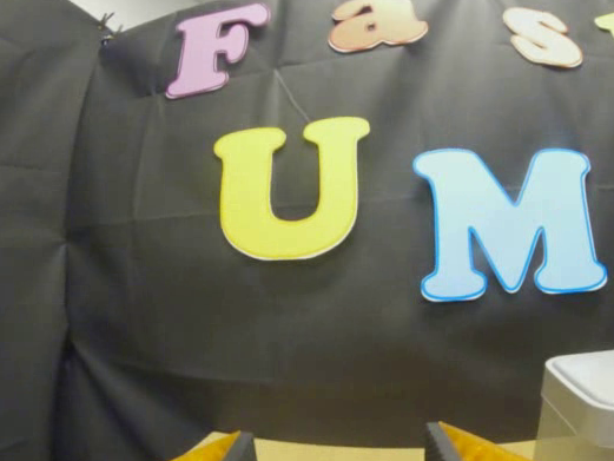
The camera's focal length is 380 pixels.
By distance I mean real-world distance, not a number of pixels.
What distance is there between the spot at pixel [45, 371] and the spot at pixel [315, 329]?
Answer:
75.2 cm
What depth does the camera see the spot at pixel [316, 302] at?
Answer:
78.5 cm
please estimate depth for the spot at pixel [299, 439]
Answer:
75.7 cm
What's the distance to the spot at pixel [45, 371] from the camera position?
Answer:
76.9 cm
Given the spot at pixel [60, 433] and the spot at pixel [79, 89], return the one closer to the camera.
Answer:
The spot at pixel [60, 433]
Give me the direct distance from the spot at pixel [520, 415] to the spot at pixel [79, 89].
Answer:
163.5 cm
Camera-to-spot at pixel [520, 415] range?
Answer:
64.7 cm
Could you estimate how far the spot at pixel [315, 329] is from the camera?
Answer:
77.7 cm
